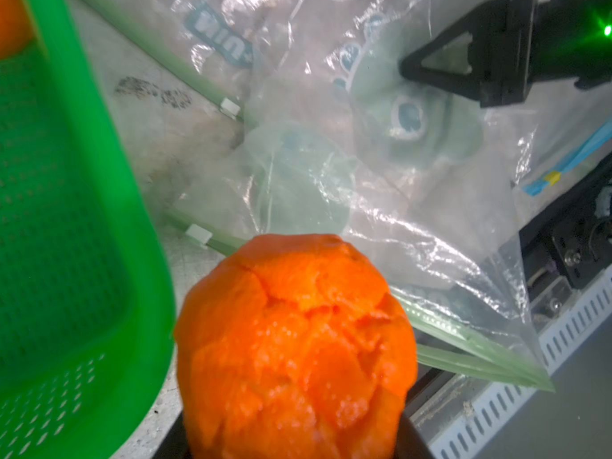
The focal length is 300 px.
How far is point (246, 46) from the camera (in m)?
0.256
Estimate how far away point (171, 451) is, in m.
0.060
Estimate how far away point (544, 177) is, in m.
0.324
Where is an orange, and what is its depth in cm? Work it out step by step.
Location: (294, 358)
Endpoints: (178, 359), (416, 359)
Apparent span = 416 - 178 = 238 px
Real span ≈ 5.5 cm
Distance = focal length * real span / apparent span = 300 * 5.5 / 238 = 6.9 cm
